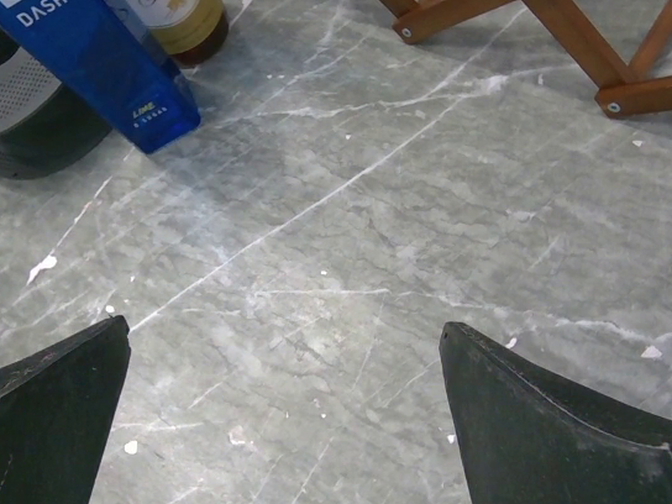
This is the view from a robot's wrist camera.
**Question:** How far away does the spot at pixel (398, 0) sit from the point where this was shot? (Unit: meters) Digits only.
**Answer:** 0.398

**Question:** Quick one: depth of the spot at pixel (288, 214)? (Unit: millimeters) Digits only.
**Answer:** 397

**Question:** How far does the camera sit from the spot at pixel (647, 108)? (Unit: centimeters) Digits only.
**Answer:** 33.8

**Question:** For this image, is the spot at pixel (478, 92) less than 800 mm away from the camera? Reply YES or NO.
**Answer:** YES

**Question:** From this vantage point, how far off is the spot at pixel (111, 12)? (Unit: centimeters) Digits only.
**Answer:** 33.3

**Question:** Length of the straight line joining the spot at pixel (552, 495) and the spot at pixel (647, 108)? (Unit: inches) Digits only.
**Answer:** 12.7

